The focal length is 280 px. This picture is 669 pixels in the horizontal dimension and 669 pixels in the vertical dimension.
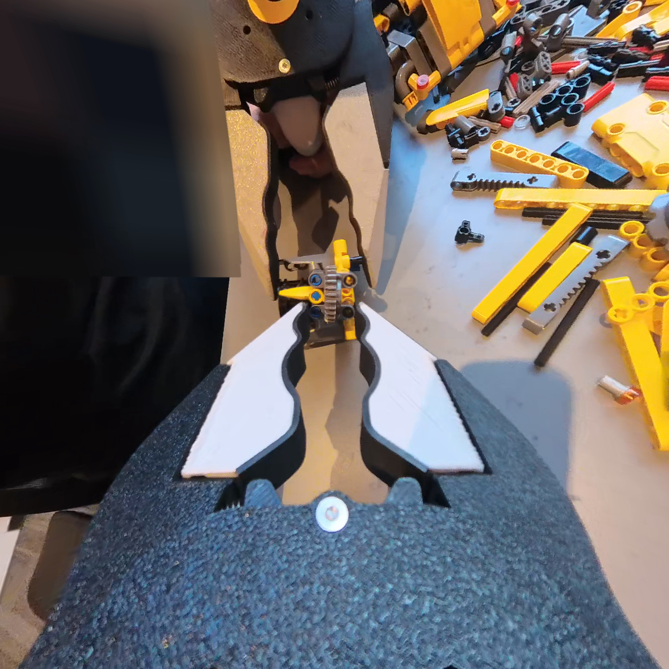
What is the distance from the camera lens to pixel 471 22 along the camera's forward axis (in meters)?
0.17

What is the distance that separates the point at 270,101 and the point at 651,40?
0.20m

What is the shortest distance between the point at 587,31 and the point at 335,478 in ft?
0.99

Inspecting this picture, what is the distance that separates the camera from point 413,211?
19.2cm

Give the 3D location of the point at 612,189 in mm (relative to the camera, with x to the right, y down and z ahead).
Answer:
(136, -71, 138)

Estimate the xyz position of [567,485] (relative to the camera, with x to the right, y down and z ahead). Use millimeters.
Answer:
(97, 63, 117)

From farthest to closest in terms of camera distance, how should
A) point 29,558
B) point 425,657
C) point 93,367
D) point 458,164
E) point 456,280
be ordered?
1. point 29,558
2. point 93,367
3. point 458,164
4. point 456,280
5. point 425,657

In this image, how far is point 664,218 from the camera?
11.3cm

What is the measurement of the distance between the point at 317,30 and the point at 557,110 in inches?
5.40

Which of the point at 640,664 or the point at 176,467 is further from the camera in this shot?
the point at 176,467

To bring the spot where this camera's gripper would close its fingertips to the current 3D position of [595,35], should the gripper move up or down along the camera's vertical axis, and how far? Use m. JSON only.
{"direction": "up", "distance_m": 0.164}

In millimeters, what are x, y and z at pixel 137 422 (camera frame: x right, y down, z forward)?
(-211, 94, 300)

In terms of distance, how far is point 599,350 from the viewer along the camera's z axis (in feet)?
0.41

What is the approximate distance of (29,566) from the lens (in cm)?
145.6

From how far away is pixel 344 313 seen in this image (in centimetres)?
14.7

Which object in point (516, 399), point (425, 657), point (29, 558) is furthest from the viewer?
point (29, 558)

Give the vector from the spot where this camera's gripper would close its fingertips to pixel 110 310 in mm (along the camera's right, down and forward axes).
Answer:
(-208, -8, 109)

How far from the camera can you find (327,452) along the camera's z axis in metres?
0.17

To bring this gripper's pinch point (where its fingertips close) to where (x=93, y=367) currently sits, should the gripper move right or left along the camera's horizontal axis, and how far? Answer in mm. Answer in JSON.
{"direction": "left", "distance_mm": 216}

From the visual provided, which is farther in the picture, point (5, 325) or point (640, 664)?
point (5, 325)

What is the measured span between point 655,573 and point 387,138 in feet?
0.69

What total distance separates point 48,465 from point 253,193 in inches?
13.82

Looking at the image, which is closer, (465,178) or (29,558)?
(465,178)

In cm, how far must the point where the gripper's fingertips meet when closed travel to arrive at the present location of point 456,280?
7.5

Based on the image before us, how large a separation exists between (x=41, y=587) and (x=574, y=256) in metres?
0.58

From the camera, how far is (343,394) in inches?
6.97

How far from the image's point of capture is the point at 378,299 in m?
0.18
